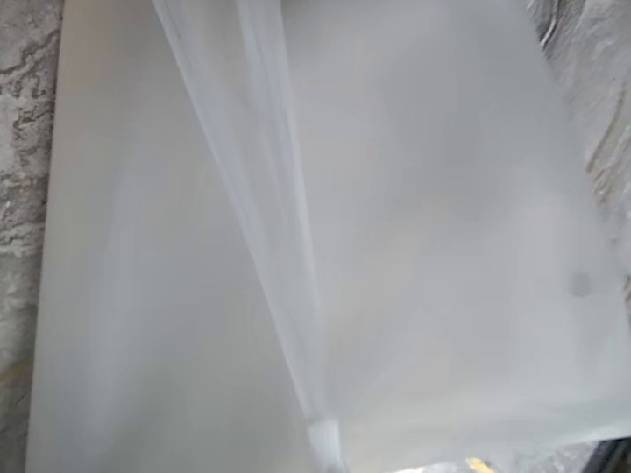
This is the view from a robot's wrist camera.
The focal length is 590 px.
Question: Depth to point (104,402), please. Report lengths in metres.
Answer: 0.171 metres

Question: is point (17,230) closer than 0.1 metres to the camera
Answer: No

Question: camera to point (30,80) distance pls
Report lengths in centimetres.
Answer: 19.1 centimetres

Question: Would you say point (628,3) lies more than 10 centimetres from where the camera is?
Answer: Yes

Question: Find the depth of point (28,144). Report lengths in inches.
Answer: 7.3 inches

